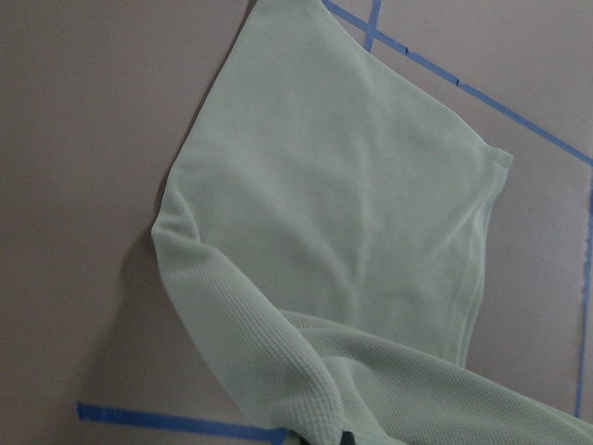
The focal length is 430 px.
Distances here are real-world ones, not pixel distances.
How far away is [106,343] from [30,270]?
73 mm

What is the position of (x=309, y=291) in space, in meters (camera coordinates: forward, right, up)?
(0.383, 0.012, -0.059)

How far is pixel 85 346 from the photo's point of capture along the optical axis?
0.306m

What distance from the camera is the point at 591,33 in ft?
2.099

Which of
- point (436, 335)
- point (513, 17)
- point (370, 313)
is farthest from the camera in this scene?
point (513, 17)

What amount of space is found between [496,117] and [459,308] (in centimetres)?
23.6

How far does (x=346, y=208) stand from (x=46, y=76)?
0.265m

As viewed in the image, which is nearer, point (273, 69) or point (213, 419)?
point (213, 419)

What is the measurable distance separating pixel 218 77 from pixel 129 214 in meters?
0.138

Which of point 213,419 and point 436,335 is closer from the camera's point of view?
point 213,419

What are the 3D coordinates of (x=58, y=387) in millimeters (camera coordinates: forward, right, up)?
(296, -164, -112)

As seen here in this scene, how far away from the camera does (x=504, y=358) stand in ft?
1.611

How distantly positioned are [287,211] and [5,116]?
21.9 cm

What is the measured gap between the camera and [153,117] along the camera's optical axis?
0.343 meters

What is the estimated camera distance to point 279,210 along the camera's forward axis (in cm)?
36.9

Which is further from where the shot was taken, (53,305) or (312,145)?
(312,145)

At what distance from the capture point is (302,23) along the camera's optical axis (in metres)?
0.406

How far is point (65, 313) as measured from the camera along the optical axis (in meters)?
0.303

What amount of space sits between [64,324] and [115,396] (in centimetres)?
6.4

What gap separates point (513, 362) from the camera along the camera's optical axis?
0.498 metres

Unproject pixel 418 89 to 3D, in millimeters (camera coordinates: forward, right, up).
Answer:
(465, 131, 146)

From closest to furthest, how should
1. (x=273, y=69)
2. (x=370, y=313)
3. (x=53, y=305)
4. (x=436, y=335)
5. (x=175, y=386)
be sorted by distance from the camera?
(x=53, y=305) < (x=175, y=386) < (x=273, y=69) < (x=370, y=313) < (x=436, y=335)

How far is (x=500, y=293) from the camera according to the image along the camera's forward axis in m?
0.500
